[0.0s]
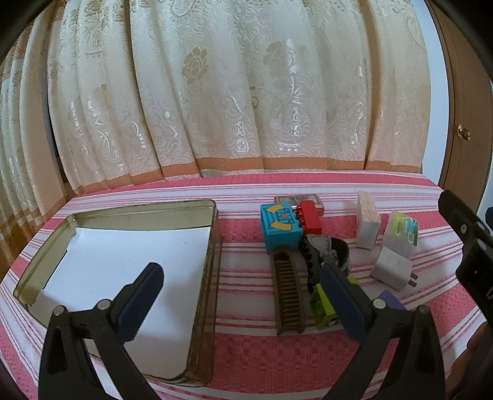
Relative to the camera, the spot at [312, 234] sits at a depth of 203 mm.
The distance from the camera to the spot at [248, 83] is 325 mm.
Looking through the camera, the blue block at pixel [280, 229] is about 208 mm away.
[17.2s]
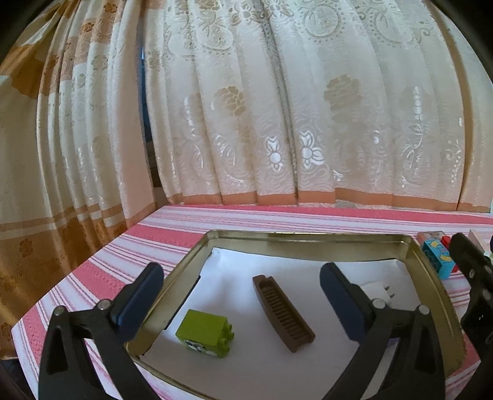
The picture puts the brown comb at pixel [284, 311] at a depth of 159 mm.
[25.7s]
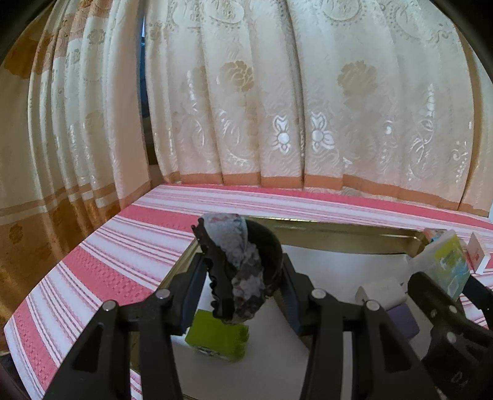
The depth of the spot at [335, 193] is 388 mm.
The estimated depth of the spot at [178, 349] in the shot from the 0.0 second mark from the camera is 119 mm.
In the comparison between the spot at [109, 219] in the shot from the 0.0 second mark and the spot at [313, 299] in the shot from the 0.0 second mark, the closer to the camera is the spot at [313, 299] in the shot from the 0.0 second mark.
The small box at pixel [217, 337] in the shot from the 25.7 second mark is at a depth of 113 mm.
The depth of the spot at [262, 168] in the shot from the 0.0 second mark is 428 mm.
